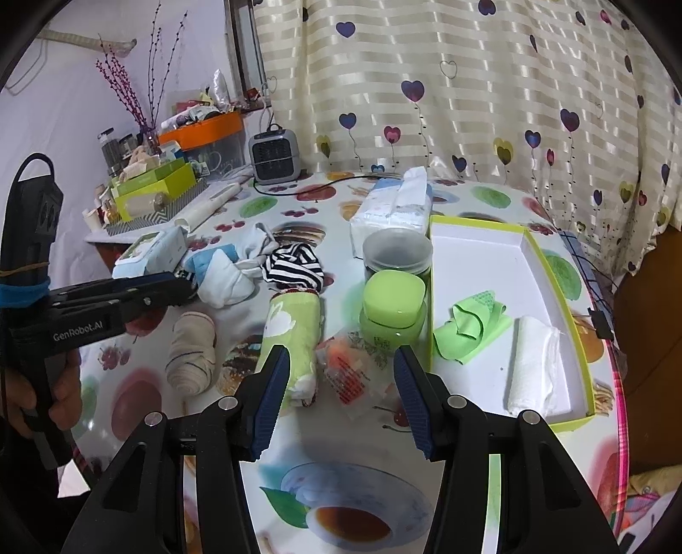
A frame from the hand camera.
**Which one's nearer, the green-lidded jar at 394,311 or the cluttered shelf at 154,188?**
The green-lidded jar, I think.

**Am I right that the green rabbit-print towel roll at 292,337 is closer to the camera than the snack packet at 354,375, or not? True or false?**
false

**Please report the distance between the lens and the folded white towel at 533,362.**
The camera is 17.0cm from the folded white towel at 533,362.

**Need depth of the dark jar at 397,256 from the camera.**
It's roughly 24.0cm from the lens.

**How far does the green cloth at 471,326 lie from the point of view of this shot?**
20.3cm.

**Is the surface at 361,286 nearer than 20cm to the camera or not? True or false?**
false

